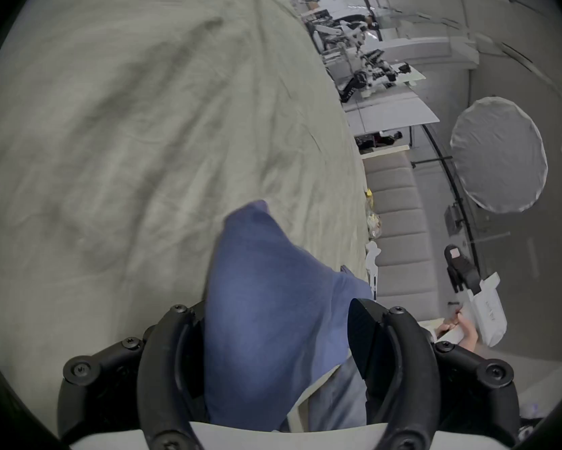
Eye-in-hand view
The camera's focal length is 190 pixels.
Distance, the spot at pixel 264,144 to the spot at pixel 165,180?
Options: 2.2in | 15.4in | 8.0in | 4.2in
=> 4.2in
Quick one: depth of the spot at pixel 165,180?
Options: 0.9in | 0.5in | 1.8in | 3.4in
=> 3.4in
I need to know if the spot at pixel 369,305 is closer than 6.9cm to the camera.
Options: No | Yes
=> No
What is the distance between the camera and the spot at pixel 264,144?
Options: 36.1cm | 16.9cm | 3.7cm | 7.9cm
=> 16.9cm
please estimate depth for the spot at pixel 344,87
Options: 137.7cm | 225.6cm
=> 225.6cm
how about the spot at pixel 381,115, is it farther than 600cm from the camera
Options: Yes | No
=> No
